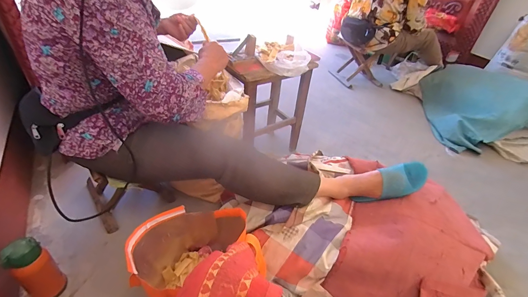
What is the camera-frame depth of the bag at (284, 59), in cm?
102.2
